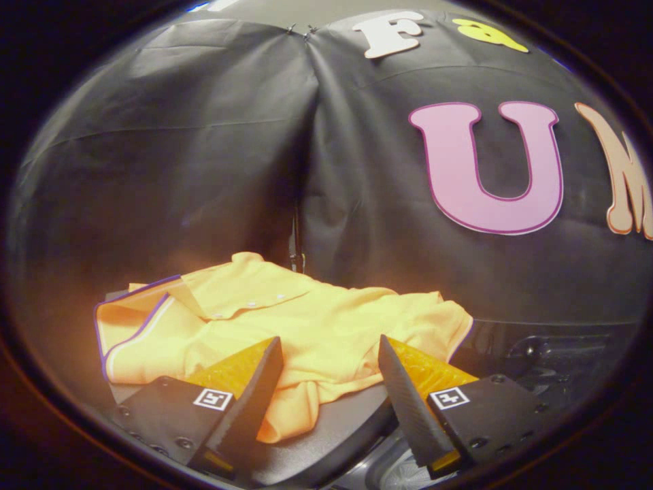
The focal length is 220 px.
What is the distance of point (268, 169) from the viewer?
18.22 inches

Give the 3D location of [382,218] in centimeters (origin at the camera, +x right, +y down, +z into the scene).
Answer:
(12.4, -7.0, 48.3)

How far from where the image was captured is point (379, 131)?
428 mm

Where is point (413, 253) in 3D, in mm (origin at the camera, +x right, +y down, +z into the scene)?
(184, 20, 448)

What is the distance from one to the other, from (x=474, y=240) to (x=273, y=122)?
51.7 cm

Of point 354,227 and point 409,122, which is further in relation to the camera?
point 354,227

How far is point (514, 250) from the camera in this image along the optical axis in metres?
0.294

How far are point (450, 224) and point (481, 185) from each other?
11.0 cm

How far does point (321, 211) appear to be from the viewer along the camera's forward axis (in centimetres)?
53.8

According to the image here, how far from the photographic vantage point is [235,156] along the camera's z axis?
1.387 ft

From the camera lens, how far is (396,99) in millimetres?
370

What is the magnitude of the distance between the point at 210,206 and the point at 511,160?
58.7 cm

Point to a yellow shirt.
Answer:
(305, 327)

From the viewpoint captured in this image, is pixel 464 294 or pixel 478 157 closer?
pixel 478 157

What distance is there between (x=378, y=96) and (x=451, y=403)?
1.914 ft

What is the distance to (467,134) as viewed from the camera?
29.5 cm

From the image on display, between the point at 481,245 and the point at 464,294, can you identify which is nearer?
the point at 481,245

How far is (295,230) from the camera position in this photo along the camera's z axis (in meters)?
0.568
